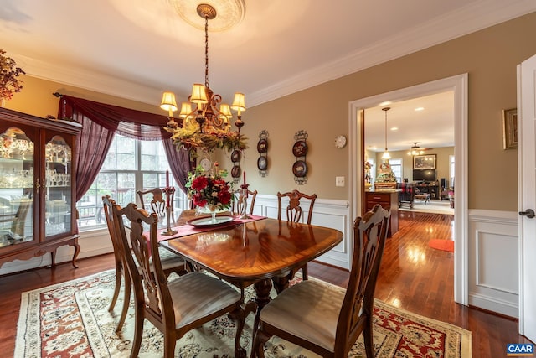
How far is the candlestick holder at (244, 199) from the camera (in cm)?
225.6
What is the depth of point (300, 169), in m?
3.256
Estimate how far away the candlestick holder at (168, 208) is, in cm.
175.2
